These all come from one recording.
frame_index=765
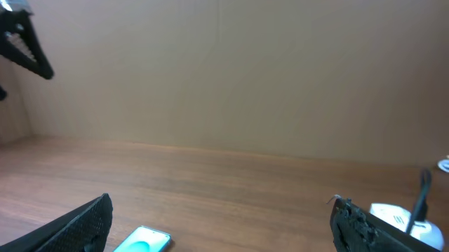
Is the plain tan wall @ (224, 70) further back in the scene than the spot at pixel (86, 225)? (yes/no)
Yes
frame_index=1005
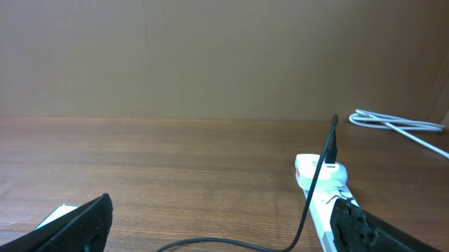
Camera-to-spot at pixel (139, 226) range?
Maybe 312 millimetres.
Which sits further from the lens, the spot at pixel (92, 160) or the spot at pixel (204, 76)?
Looks like the spot at pixel (204, 76).
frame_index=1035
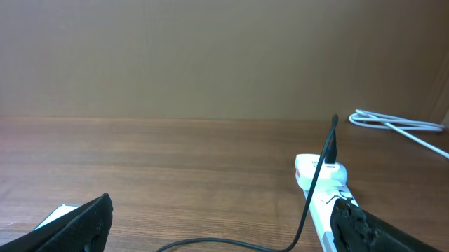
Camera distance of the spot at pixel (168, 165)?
About 447 millimetres from the camera.
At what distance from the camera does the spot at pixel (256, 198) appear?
Its depth is about 360 millimetres.
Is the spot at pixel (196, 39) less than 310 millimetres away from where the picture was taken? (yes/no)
No
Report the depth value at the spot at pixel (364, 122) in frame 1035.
I'd estimate 612 millimetres.
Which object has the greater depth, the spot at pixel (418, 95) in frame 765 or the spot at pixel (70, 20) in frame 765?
That's the spot at pixel (70, 20) in frame 765.
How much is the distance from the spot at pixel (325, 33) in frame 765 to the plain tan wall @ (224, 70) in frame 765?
It's about 255 millimetres.
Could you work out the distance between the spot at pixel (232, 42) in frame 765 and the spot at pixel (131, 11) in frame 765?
It comes to 307 millimetres.
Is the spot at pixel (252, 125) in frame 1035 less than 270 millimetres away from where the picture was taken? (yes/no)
No
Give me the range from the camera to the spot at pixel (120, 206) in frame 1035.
It's about 347 millimetres away.
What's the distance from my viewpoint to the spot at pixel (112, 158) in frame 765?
Estimated at 668 millimetres.
